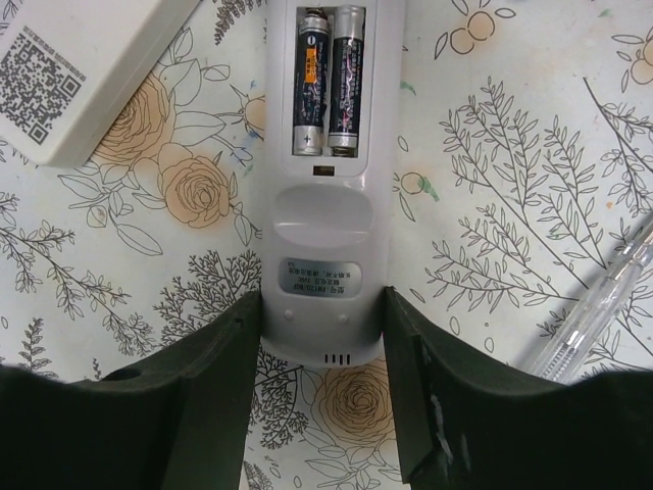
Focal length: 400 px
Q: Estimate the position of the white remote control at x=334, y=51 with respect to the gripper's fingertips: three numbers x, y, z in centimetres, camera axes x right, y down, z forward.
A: (0.4, -8.1, -2.4)
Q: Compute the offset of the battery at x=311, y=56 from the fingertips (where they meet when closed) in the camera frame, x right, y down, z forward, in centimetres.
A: (-0.3, -7.9, -2.5)
